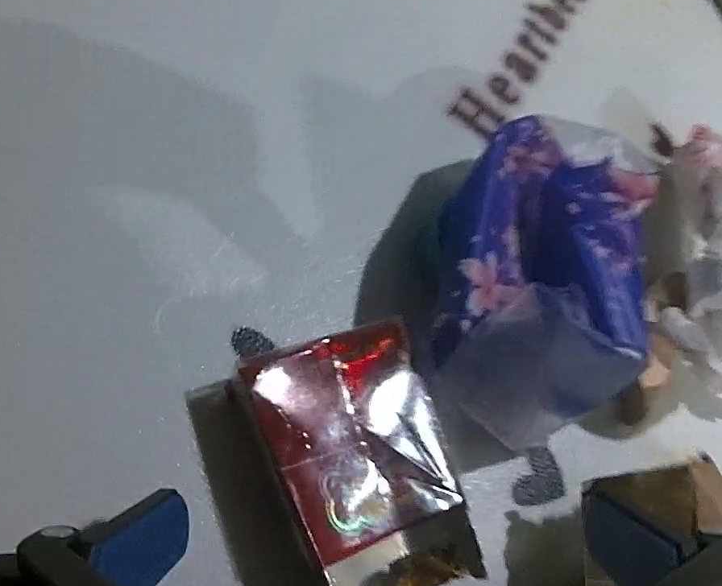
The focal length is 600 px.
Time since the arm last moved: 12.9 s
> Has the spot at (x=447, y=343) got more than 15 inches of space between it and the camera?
nope
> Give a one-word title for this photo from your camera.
Packaging
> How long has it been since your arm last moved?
12.9 seconds
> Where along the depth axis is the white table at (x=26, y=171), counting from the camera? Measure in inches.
7.6 inches
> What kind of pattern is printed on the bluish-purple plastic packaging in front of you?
Floral
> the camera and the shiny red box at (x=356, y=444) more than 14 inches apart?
nope
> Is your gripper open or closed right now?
Your gripper is open.
